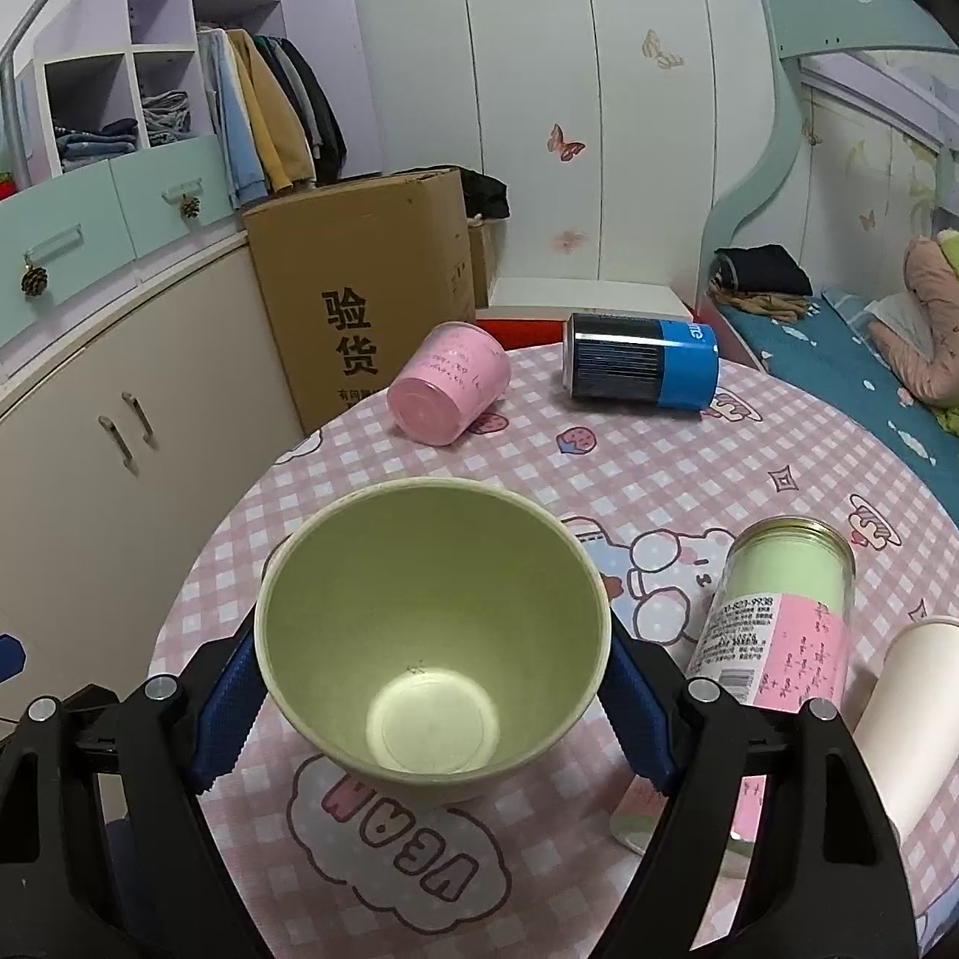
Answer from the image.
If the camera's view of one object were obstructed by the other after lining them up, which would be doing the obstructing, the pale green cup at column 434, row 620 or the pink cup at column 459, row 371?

the pale green cup

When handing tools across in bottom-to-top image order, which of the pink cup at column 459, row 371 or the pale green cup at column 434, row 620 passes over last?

the pink cup

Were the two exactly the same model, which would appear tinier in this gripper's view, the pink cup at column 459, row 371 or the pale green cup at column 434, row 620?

the pink cup

